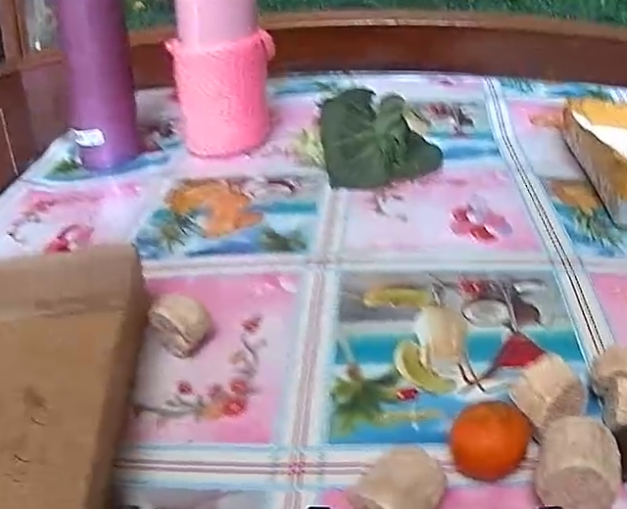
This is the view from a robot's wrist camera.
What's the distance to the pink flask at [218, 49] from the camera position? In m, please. roughly 0.469 m
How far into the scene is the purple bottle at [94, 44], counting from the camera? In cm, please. roughly 48.2 cm
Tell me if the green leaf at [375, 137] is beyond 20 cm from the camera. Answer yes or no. yes
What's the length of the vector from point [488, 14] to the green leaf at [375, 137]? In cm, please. roughly 99.4 cm
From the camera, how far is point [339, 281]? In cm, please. roughly 34.0 cm
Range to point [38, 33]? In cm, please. roughly 137.2 cm
